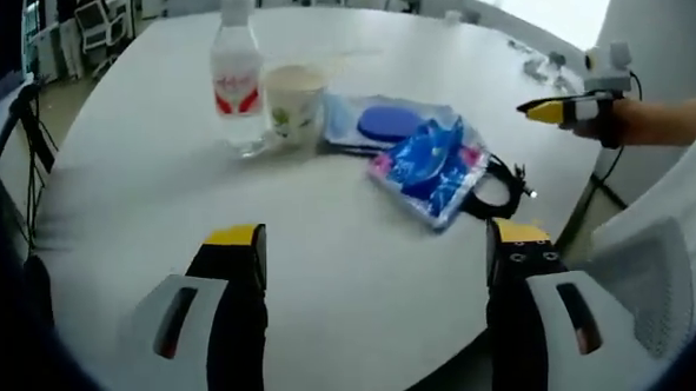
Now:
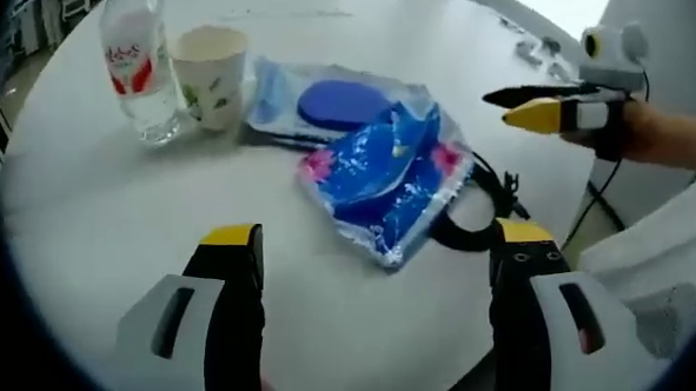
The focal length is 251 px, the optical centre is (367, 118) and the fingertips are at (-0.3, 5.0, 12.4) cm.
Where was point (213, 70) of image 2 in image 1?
[302, 97]
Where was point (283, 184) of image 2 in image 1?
[356, 179]
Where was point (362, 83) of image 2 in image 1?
[401, 106]
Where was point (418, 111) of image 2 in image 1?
[446, 124]
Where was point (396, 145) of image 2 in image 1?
[434, 147]
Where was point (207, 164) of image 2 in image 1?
[295, 169]
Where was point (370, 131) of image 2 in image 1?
[413, 140]
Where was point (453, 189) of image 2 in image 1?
[477, 176]
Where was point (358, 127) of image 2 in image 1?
[404, 138]
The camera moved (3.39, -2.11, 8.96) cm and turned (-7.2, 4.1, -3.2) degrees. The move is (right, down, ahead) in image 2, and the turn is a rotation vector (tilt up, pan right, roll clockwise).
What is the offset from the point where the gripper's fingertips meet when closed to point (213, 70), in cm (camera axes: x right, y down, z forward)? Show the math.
In image 1: (302, 97)
Lens distortion: too large to triangulate
Estimated depth ≈ 16.2 cm
Right of the camera ≈ -11.7 cm
Down from the camera ≈ -3.7 cm
Offset = (right, down, depth) - fingertips = (-11.7, -3.7, 16.2) - (-0.3, 5.0, 12.4) = (-11.4, -8.7, 3.8) cm
If I closed now, would that point be between the fingertips? no
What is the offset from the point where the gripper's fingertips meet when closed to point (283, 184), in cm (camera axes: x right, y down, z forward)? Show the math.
In image 1: (356, 179)
Lens distortion: too large to triangulate
Estimated depth ≈ 19.1 cm
Right of the camera ≈ -6.8 cm
Down from the camera ≈ 5.4 cm
Offset = (right, down, depth) - fingertips = (-6.8, 5.4, 19.1) - (-0.3, 5.0, 12.4) = (-6.5, 0.4, 6.7) cm
If I closed now, would that point be between the fingertips? no
